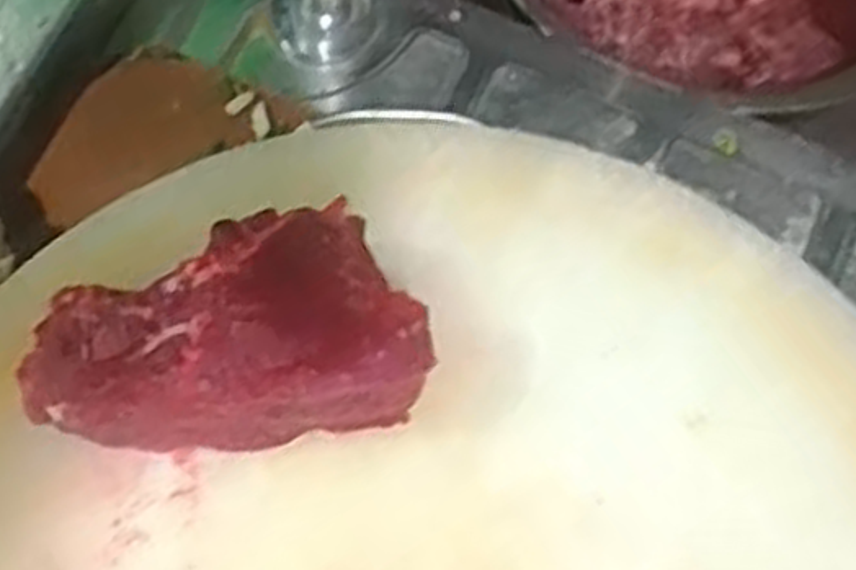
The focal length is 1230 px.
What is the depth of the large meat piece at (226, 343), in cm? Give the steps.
Edges: (19, 385), (427, 308)
Real size ≈ 14.4 cm
Size in pixels = √((427 − 19)² + (385 − 308)²) = 415 px
Distance = focal length × real size ÷ size in pixels = 1230 × 14.4 ÷ 415 = 42.7 cm
